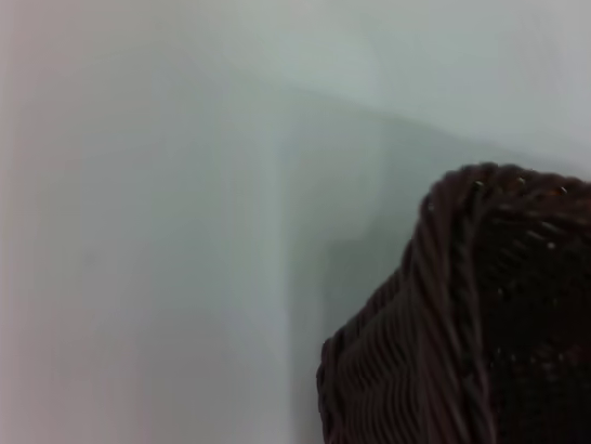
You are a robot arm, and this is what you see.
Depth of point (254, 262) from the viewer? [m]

I'd say 0.292 m.

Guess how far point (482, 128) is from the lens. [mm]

Estimated at 370 mm.

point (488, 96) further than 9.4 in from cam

yep

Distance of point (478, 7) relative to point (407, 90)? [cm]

Roughly 8.5 cm in a straight line.

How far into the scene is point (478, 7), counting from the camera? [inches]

15.7 in, roughly.

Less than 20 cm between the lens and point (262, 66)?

nope

